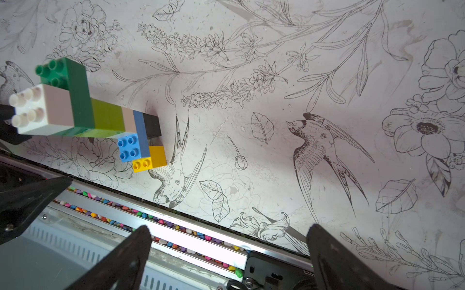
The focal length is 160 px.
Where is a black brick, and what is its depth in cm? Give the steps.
Position in the image: (152, 126)
Endpoints: (150, 114), (154, 137)
Span in the image = √((154 - 150)² + (137 - 114)²) = 23 px
Actual span ≈ 3.6 cm
Distance from the camera = focal length · actual span / span in the image = 160 · 3.6 / 23 = 25.0 cm
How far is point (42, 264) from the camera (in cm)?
31.2
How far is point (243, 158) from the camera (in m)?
0.255
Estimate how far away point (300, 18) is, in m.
0.244
